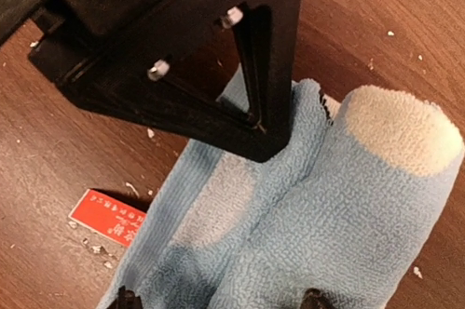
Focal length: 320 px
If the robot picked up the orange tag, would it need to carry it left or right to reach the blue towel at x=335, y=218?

right

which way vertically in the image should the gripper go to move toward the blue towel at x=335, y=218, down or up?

up

